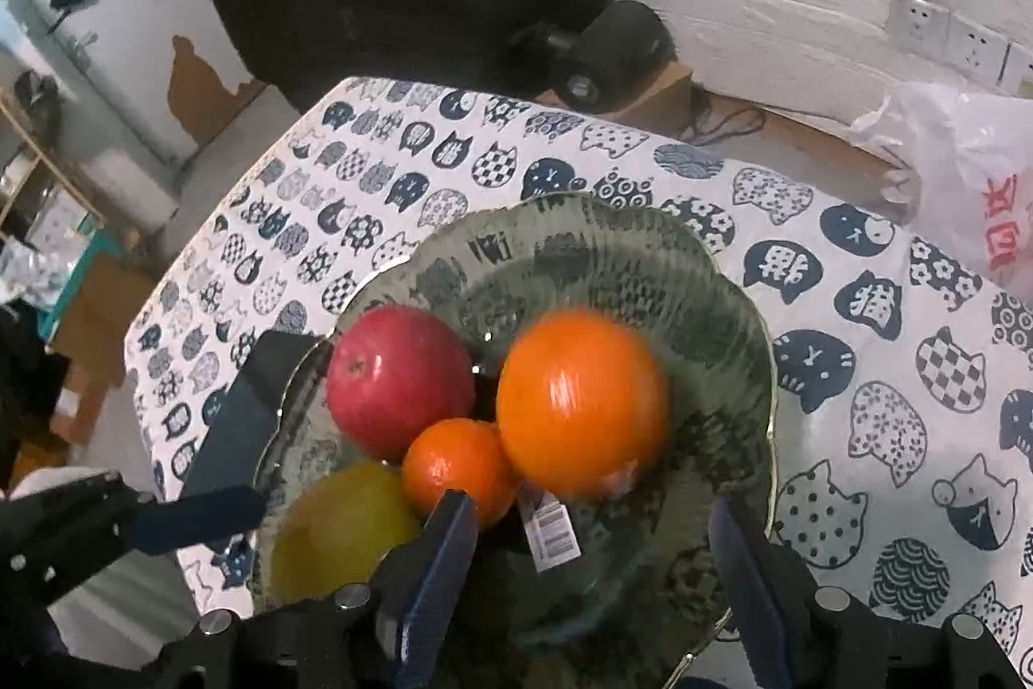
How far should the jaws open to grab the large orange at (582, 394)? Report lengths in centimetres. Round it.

Approximately 6 centimetres.

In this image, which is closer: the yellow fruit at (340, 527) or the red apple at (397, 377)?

Should be the yellow fruit.

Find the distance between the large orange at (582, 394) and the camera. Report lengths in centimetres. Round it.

Looks like 15 centimetres.

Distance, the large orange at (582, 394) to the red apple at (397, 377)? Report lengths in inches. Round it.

Just about 4 inches.

